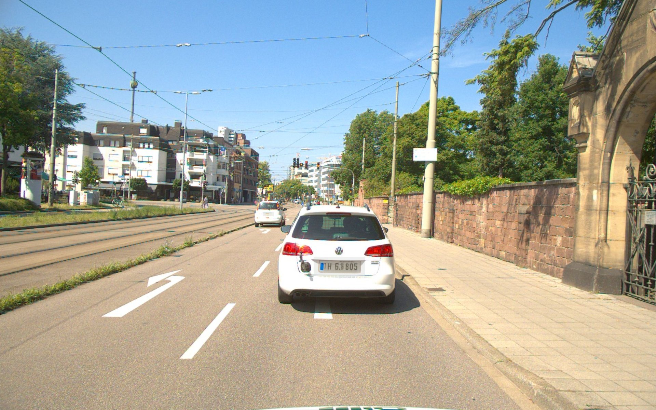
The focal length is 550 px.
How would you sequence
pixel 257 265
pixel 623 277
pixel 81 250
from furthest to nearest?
pixel 81 250 → pixel 257 265 → pixel 623 277

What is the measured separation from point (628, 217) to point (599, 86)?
2.27 metres

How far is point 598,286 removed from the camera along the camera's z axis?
32.3 ft

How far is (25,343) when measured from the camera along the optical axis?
580 cm

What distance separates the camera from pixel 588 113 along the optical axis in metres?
10.2

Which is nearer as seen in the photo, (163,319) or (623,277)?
(163,319)

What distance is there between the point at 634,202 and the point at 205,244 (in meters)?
13.2

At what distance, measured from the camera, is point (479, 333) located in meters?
6.38

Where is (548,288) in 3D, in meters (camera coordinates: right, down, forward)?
(3.76, 1.44, 9.62)

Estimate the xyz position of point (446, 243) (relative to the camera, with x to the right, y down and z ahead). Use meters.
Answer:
(3.88, 1.38, 18.93)

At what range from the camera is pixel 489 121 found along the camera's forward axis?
3367cm

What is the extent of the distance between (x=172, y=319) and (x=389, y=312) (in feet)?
9.41

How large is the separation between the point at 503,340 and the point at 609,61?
5894 millimetres

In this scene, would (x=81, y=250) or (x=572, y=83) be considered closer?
(x=572, y=83)

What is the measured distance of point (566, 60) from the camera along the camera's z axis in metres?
10.9

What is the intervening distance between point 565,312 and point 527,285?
2336 millimetres

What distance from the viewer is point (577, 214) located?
1042cm

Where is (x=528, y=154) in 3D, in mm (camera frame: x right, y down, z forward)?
(18690, -4291, 52901)

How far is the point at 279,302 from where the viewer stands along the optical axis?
7.71 m

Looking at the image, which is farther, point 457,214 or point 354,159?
point 354,159

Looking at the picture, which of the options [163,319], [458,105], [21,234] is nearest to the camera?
[163,319]

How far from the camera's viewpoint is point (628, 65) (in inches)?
353

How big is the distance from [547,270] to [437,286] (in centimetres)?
334
